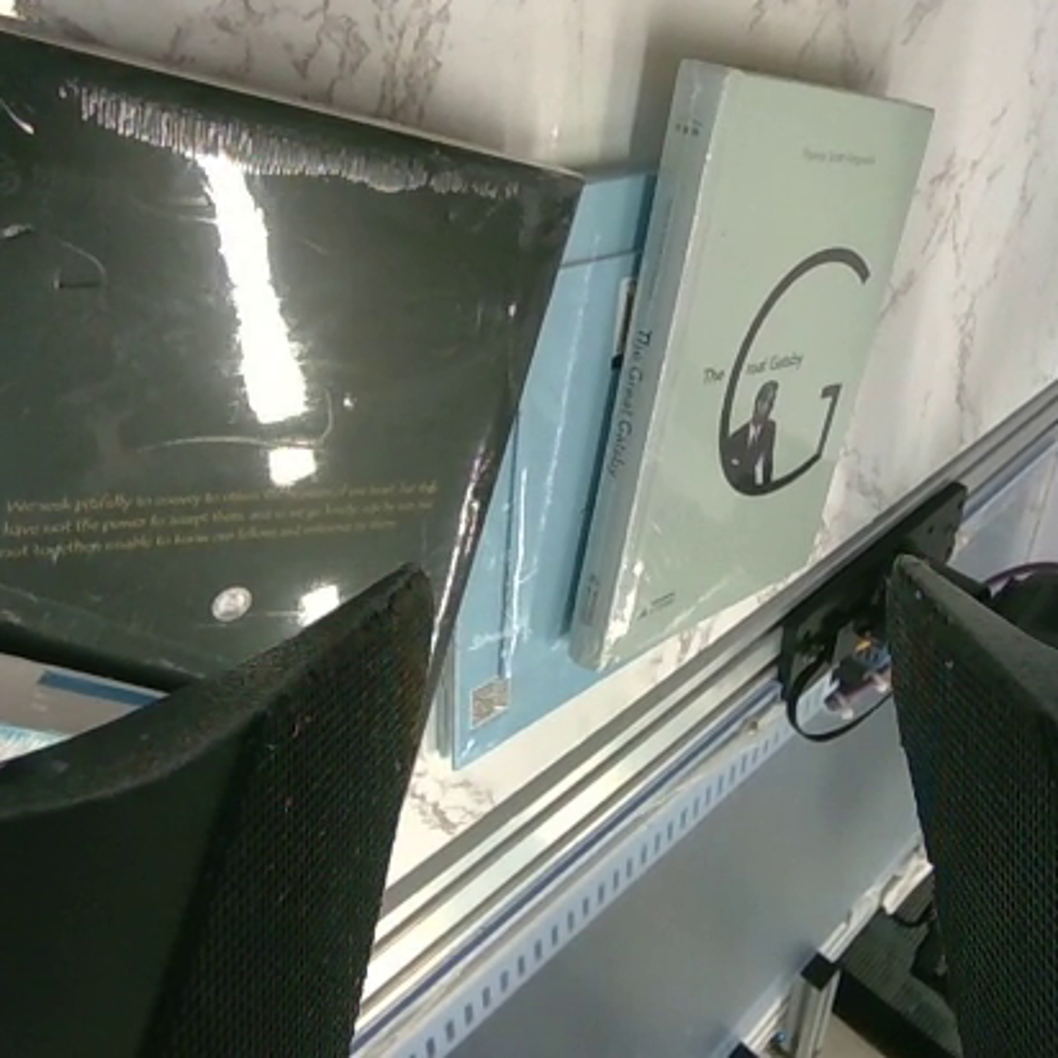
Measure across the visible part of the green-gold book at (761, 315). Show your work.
Actual span ~ 21.4 cm
Endpoints: (701, 620), (807, 86)
Span in the image = sqrt((807 - 701)**2 + (620 - 86)**2) = 544 px
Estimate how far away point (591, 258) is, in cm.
31.7
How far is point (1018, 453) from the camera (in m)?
0.79
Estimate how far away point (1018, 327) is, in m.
0.68
